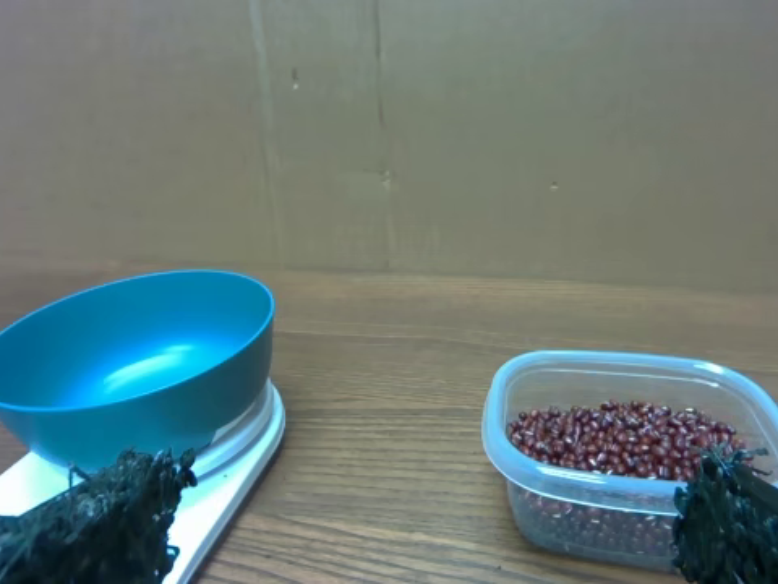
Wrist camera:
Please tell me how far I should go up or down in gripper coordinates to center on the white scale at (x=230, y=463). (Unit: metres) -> down by 0.161
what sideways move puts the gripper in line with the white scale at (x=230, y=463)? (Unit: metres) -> left by 0.128
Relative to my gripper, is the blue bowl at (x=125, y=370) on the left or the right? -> left
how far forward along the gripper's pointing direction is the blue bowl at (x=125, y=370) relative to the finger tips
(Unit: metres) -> 0.250
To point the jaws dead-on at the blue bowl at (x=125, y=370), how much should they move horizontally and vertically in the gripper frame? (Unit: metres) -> left by 0.229 / down by 0.142
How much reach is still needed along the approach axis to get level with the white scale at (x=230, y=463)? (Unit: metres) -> 0.177
